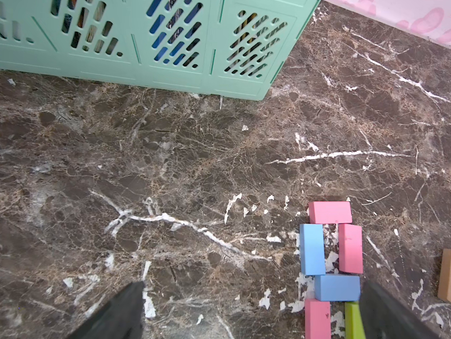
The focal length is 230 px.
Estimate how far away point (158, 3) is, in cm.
19.4
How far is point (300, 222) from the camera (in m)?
0.318
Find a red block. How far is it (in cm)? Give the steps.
Pixel: (317, 308)
Opposite edges: (305, 330), (330, 330)
Apparent size = 330 - 305 = 25 px
Actual size ≈ 3.2 cm
Depth = focal length · actual size / apparent size = 230 · 3.2 / 25 = 29.4 cm
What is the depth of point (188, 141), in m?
0.301
